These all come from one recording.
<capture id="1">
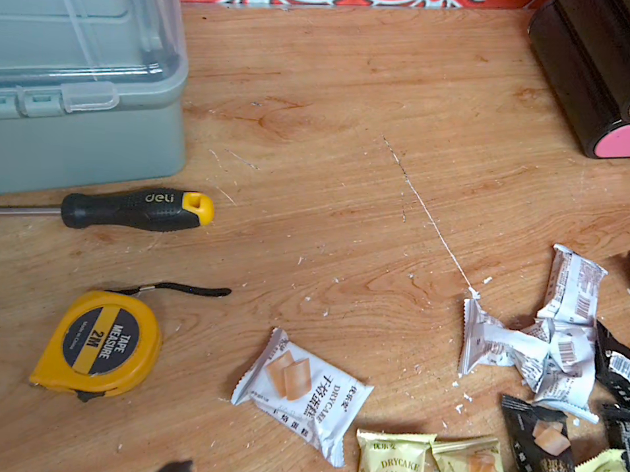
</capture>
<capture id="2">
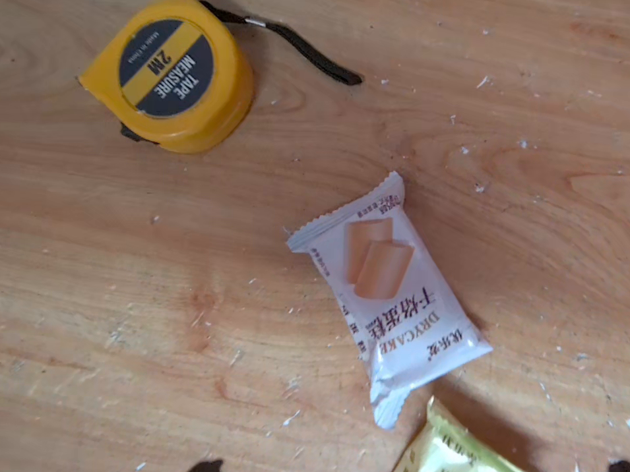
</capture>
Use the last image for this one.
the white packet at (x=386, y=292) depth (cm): 17.3
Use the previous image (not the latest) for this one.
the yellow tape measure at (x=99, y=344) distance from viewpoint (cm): 31.2
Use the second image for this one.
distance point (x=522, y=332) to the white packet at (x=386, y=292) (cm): 6.2
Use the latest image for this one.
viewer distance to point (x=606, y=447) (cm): 16.2
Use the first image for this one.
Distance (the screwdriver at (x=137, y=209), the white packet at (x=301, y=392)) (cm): 17.3
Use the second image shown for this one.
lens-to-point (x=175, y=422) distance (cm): 20.6
